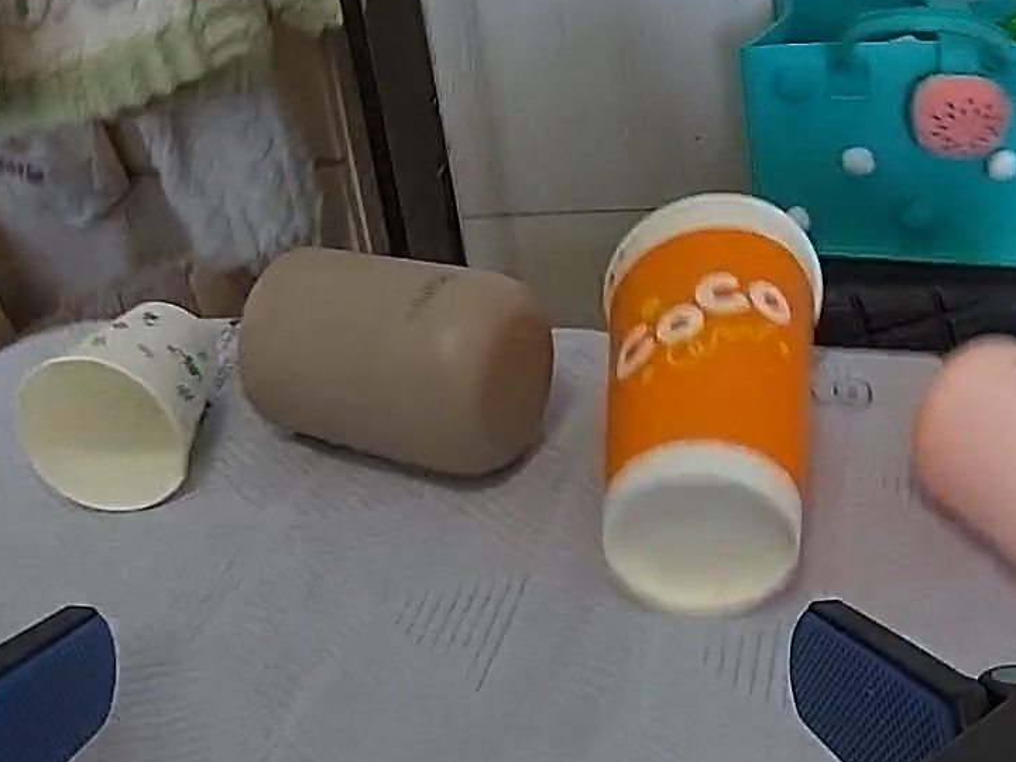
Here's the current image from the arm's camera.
Input: Suppose the orange cup at (x=703, y=416) gets towed away from the matte beige cup at (x=395, y=383). Which side of the orange cup at (x=703, y=416) is at the front, left or right?
Output: right
Input: Which direction, left or right, must x grow across the image so that the matte beige cup at (x=395, y=383) gets a smaller x than the orange cup at (x=703, y=416)?
Output: right
